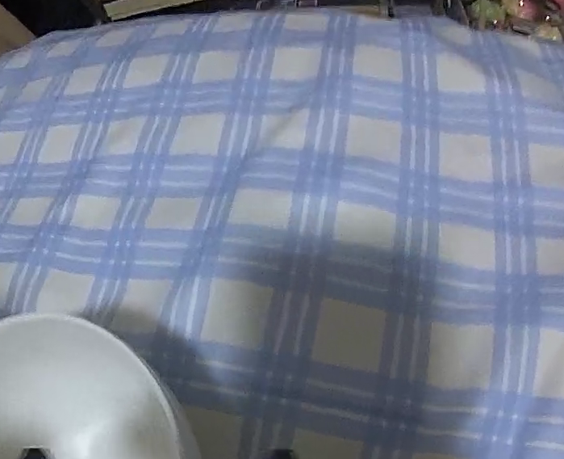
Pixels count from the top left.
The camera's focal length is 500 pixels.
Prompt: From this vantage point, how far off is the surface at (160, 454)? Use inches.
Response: It's roughly 7.4 inches from the lens.

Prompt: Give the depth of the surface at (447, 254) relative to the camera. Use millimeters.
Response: Its depth is about 224 millimeters.

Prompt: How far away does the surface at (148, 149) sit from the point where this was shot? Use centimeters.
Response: The surface at (148, 149) sits about 28.4 centimeters away.

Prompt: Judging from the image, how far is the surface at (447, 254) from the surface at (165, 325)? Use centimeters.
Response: It comes to 13.6 centimeters.

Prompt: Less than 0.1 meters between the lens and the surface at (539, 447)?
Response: no

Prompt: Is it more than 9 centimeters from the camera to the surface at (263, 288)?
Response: yes

